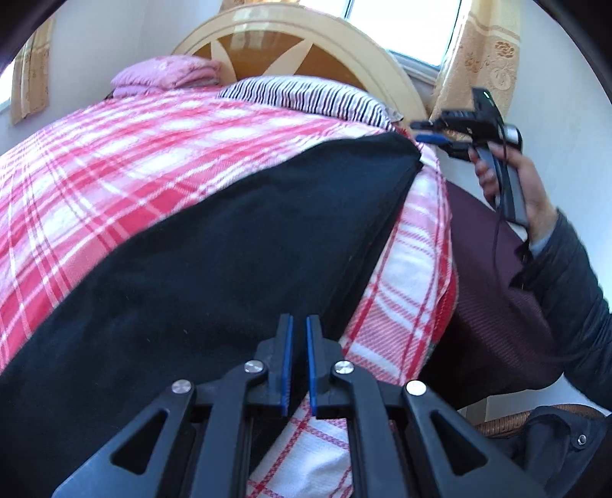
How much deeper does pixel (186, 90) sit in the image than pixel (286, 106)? 9.8 centimeters
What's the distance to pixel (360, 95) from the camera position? 60.4 centimeters
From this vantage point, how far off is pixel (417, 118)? 72.9 centimeters
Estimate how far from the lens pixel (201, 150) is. 29.7 centimeters
